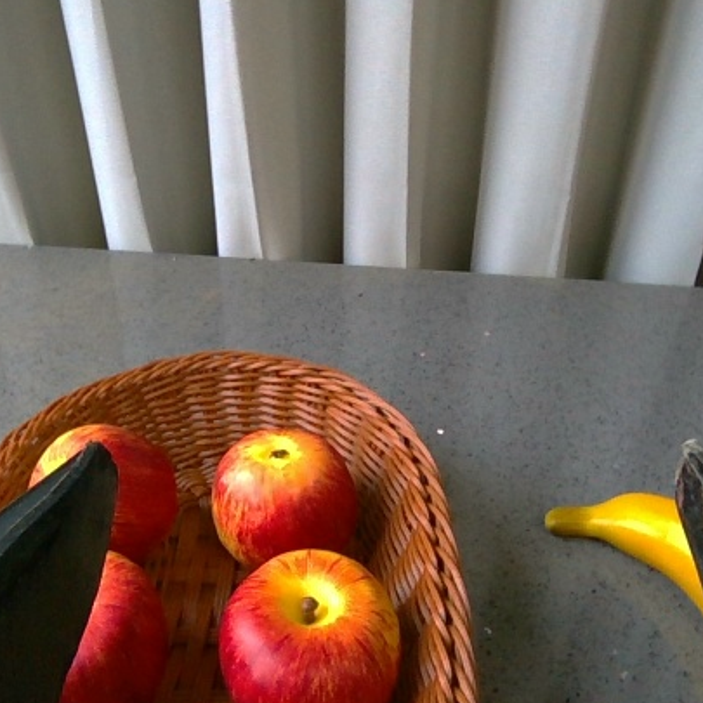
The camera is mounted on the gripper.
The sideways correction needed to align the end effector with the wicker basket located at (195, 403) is 8.9 cm to the left.
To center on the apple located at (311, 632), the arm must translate left.
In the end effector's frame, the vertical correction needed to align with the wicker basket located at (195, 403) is 18.6 cm down.
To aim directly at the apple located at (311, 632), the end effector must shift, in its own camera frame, down.
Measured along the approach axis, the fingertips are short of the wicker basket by 26.6 cm.
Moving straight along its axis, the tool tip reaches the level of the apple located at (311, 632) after 8.5 cm.
